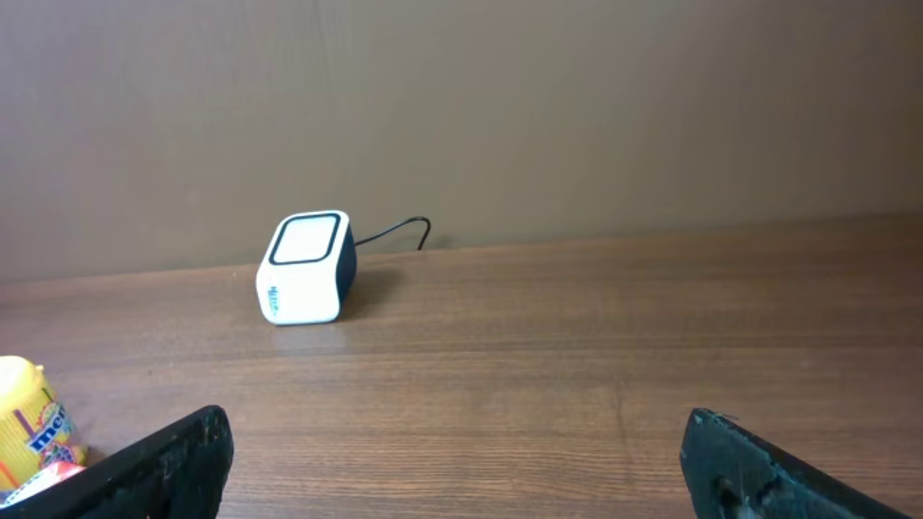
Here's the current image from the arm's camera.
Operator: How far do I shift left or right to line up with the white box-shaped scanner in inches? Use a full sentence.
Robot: With respect to the gripper tips, the lateral displacement of the white box-shaped scanner is 6.3 inches to the left.
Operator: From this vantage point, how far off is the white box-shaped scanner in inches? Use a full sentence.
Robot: Seen from the camera, the white box-shaped scanner lies at a depth of 19.2 inches.
